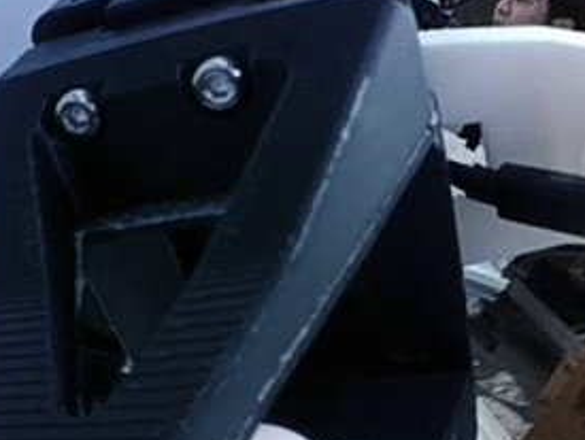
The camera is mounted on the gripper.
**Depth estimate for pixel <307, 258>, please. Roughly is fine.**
Approximately 0.08m

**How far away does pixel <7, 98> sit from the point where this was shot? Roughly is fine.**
Approximately 0.10m

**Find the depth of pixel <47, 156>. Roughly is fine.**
Approximately 0.10m

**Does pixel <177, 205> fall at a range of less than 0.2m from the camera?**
Yes

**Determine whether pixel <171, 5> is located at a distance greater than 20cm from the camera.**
No

